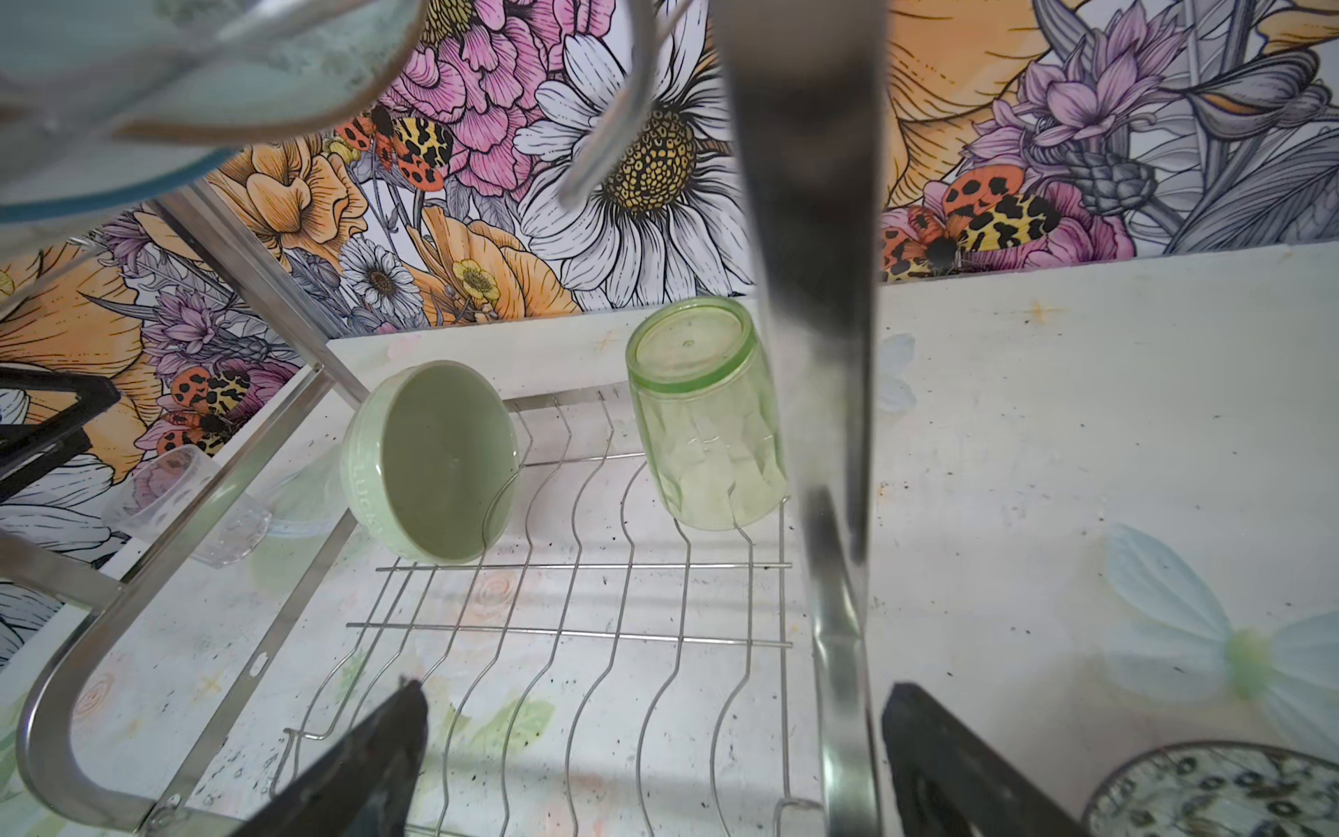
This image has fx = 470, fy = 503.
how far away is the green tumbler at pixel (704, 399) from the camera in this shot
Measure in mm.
I'd estimate 205 millimeters.
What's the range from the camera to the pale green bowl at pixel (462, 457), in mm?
That's 322 millimeters.
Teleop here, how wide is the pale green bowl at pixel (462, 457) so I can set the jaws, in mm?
I'd say 115 millimeters.
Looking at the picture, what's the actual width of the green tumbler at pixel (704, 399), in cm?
6.7 centimeters wide.
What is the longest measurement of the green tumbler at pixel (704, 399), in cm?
around 11.3 centimeters
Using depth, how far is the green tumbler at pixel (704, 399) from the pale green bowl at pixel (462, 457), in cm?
I'd say 19.5 centimeters.
